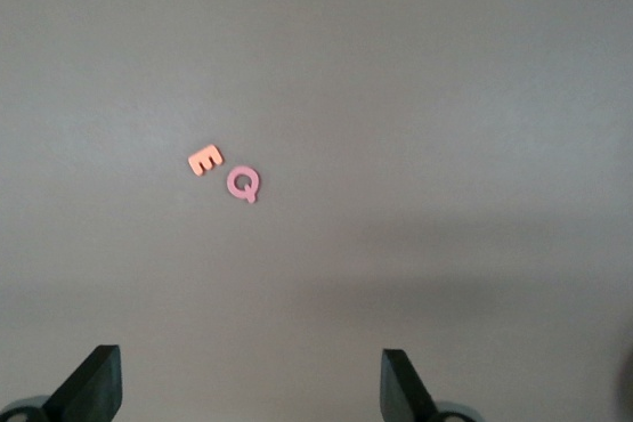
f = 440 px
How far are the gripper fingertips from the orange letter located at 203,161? 31.5 cm.
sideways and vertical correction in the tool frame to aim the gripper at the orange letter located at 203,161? 6.8 cm left and 8.0 cm up.
